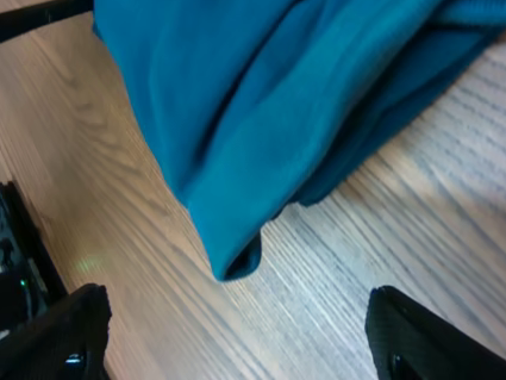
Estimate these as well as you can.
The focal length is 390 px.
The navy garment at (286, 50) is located ten centimetres from the end effector's fingertips.
